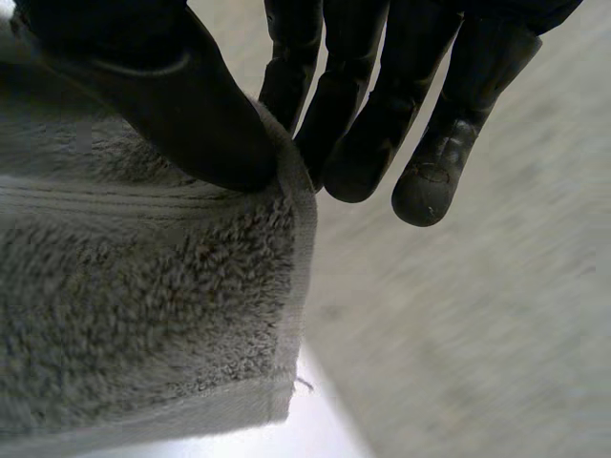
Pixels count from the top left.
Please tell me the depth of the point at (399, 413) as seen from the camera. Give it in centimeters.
Approximately 52.6 centimeters.
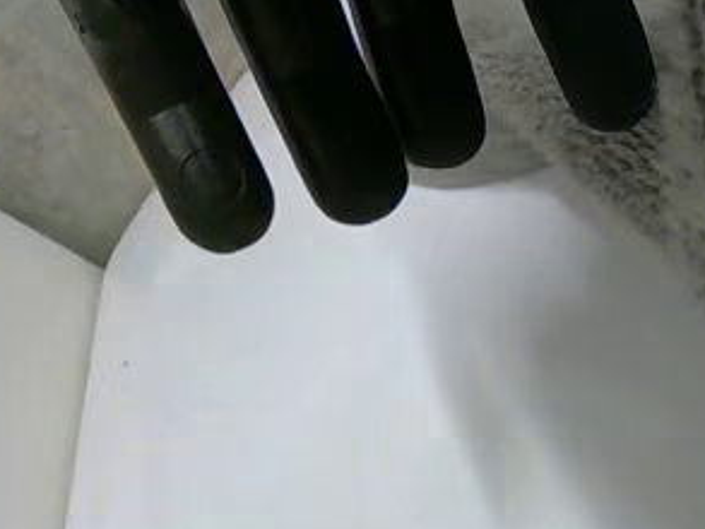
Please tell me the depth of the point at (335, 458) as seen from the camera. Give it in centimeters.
Approximately 26.2 centimeters.
